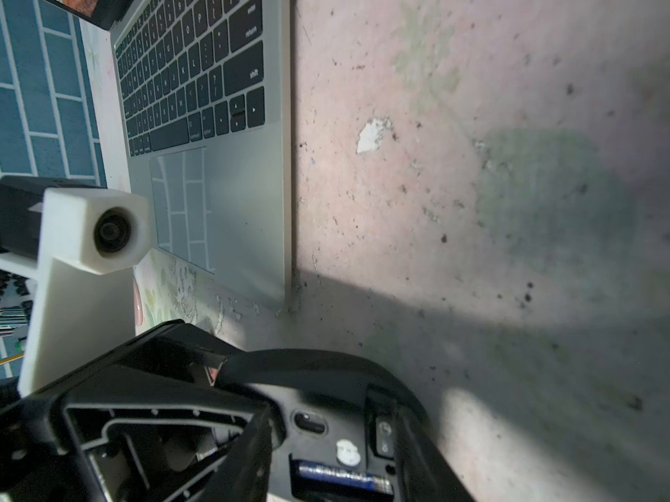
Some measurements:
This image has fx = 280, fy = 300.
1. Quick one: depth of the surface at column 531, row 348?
Looks like 8.7 cm.
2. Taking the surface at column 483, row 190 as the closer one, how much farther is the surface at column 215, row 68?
My estimate is 7.9 cm.
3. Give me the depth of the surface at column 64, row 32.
44.8 cm or so.
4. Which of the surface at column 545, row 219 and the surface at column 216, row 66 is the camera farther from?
Looks like the surface at column 216, row 66.
